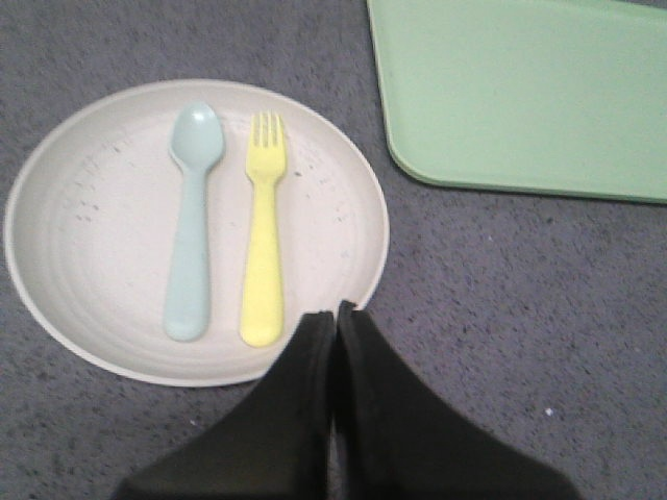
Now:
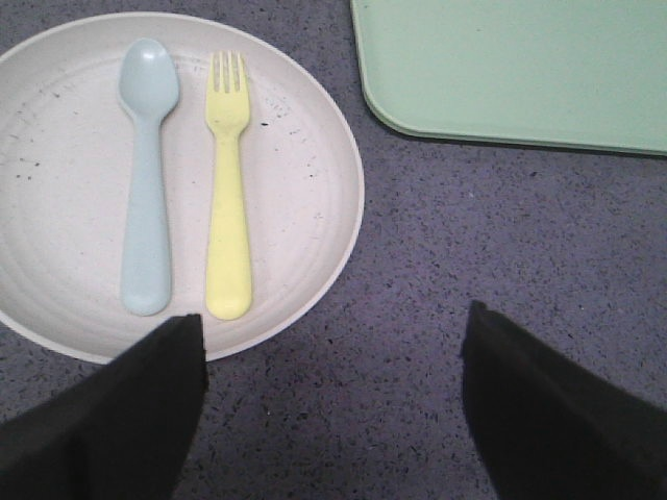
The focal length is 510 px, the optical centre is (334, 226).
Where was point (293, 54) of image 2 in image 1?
[325, 115]
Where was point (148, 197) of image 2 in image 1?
[192, 236]
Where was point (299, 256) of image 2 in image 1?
[327, 291]
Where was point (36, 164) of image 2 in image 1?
[96, 207]
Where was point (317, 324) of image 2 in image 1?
hidden
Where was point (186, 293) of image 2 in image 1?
[221, 321]
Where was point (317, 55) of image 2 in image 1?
[346, 116]
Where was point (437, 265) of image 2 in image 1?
[457, 302]
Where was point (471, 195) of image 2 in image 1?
[490, 238]
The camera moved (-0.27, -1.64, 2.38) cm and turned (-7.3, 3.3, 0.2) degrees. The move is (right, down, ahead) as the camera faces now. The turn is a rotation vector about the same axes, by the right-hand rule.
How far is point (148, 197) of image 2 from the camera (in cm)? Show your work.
In image 1: (192, 236)
Lens distortion: small
Without the rotation = (192, 236) rotated by (7.3, -3.3, -0.2) degrees = (159, 171)
Shift in y = 171 − 197 = -26 px
Pixels from centre = 171 − 226 = -55 px
Depth = (focal length × move down − pixels from centre × move ahead) / shift = (510 × (-1.64) − (-55) × 2.38) / (-26) = (-836.4 − (-130.9)) / (-26) = -705.5 / (-26) = 27.1 cm
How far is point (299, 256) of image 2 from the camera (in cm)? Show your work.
In image 1: (327, 291)
Lens distortion: small
Without the rotation = (327, 291) rotated by (7.3, -3.3, -0.2) degrees = (298, 226)
Shift in y = 226 − 256 = -30 px
Pixels from centre = 226 − 226 = 0 px
Depth = (focal length × move down − pixels from centre × move ahead) / shift = (510 × (-1.64) − 0 × 2.38) / (-30) = (-836.4 − 0) / (-30) = -836.4 / (-30) = 27.9 cm
